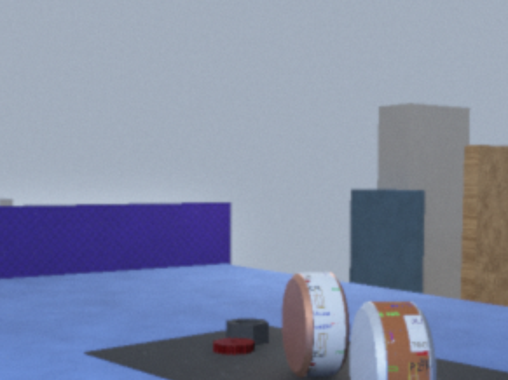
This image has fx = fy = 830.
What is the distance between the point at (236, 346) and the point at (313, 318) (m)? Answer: 0.14
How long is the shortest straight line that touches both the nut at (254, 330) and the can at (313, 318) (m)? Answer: 0.09
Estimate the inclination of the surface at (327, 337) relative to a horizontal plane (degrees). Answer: 86
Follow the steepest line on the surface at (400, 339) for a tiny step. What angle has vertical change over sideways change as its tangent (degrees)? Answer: 52
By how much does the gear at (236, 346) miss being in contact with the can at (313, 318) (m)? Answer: 0.06
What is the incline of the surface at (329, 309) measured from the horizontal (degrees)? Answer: 64
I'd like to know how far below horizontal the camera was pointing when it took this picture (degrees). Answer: 1
